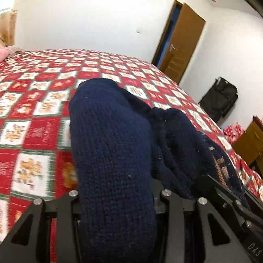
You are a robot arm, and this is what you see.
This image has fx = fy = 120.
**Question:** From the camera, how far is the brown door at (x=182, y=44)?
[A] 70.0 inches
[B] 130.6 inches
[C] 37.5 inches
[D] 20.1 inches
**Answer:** A

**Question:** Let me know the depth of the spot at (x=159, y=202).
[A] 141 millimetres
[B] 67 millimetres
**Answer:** B

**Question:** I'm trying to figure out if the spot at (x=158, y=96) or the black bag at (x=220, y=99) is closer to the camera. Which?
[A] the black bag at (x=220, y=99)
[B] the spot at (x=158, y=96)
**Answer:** B

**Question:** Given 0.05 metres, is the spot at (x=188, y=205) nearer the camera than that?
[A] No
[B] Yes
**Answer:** A

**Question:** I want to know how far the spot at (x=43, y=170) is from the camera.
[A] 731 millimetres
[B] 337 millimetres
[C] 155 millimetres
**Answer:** C

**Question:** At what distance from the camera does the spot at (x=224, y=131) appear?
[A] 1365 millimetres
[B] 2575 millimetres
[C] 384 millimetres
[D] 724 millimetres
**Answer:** A

